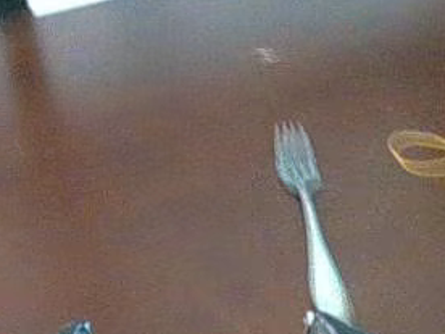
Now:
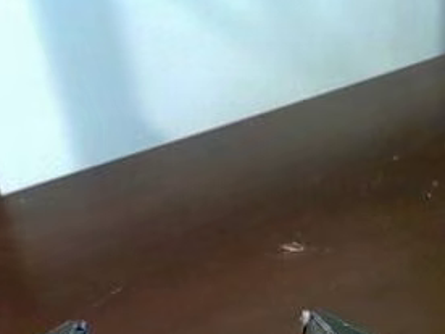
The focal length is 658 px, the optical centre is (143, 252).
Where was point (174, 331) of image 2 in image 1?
[154, 103]
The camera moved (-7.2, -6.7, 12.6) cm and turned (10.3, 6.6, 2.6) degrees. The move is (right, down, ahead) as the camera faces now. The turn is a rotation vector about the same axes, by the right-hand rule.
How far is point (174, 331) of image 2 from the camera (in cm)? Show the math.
In image 1: (154, 103)
Lens distortion: small
Without the rotation = (154, 103) rotated by (-10.3, -6.6, -2.6) degrees = (74, 225)
Parallax in y = 225 − 331 = -106 px
Pixels from centre = 225 − 252 = -27 px
Depth = (focal length × move down − pixels from centre × move ahead) / parallax = (658 × (-6.7) − (-27) × 12.6) / (-106) = (-4408.6 − (-340.2)) / (-106) = -4068.4 / (-106) = 38.4 cm
